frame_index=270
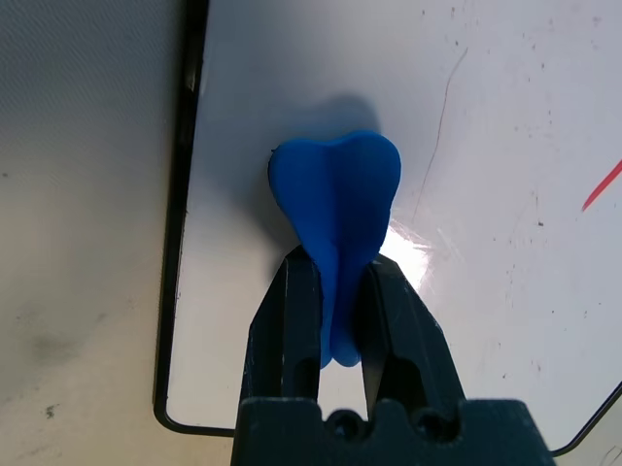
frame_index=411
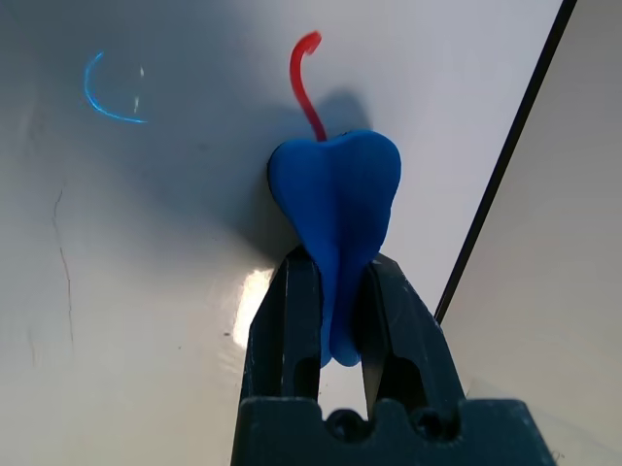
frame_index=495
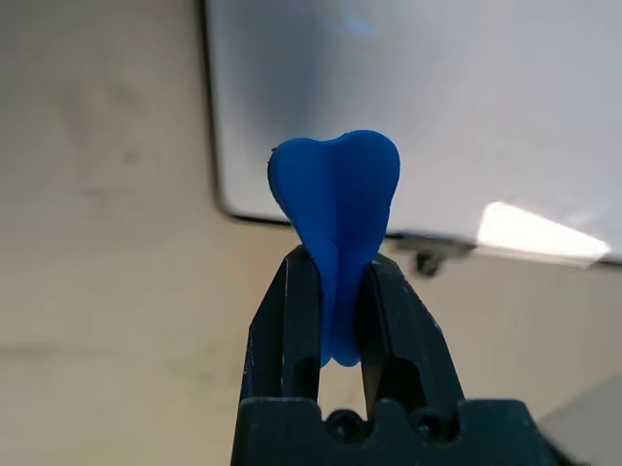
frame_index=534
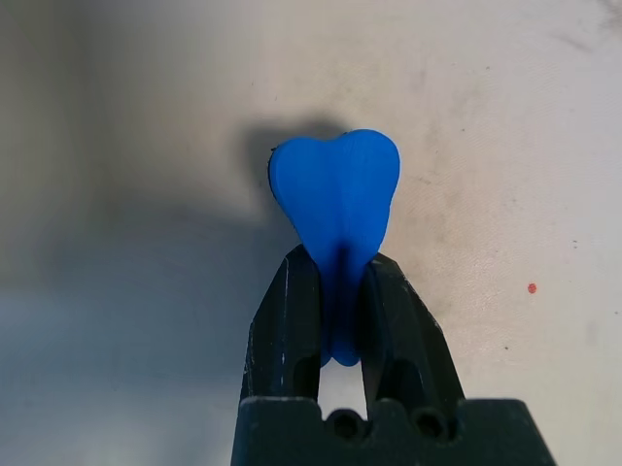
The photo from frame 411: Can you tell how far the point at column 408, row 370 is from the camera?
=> 0.081 m
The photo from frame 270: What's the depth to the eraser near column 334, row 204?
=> 0.106 m
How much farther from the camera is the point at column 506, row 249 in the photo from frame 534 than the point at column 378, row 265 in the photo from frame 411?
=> 0.025 m
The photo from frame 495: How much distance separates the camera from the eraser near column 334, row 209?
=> 0.102 m
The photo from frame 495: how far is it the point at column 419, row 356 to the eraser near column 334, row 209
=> 0.043 m
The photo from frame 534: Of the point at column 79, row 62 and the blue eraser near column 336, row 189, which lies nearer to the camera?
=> the blue eraser near column 336, row 189
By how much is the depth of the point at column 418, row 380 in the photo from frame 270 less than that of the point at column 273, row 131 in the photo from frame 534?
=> 0.050 m
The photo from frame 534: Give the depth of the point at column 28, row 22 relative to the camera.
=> 0.125 m
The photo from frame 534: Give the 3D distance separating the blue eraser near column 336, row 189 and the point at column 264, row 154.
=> 0.040 m
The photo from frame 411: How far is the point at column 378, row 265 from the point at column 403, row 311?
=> 0.019 m
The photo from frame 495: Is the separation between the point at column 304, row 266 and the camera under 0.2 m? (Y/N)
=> Y
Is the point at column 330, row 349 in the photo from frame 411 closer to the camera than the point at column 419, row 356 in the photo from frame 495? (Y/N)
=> N
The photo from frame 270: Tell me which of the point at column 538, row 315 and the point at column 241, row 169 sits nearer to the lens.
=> the point at column 241, row 169
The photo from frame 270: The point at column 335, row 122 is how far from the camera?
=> 0.119 m
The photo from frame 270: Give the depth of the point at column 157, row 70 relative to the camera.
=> 0.104 m
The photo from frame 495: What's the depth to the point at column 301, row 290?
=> 0.093 m
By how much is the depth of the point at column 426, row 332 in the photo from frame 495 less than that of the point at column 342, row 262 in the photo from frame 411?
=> 0.025 m
